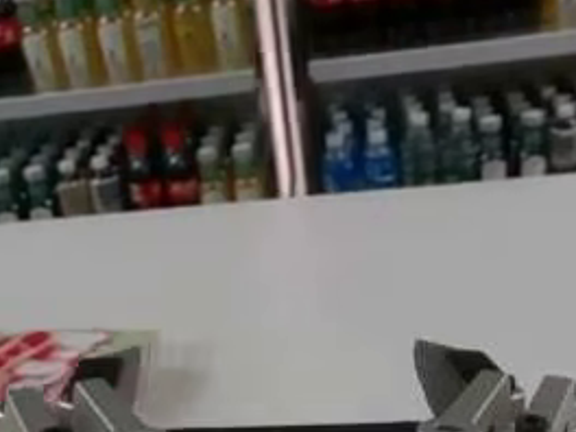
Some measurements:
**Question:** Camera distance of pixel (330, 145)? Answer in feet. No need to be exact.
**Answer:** 5ft

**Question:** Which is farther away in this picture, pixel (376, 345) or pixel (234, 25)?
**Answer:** pixel (234, 25)

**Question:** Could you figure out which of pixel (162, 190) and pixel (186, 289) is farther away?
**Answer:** pixel (162, 190)

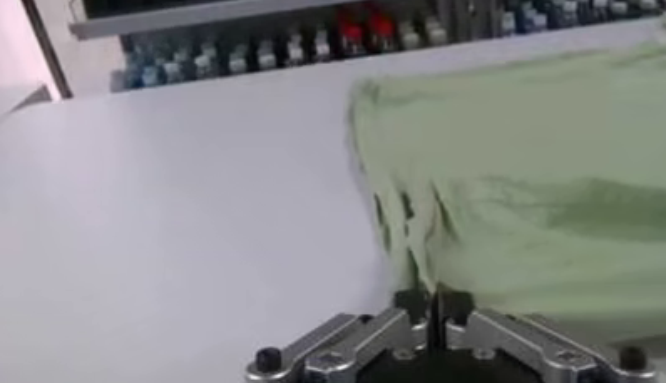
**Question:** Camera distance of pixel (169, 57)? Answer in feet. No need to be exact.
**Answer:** 5ft

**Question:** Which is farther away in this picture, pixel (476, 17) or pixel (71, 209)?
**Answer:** pixel (476, 17)

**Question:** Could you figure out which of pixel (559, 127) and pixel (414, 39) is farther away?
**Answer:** pixel (414, 39)

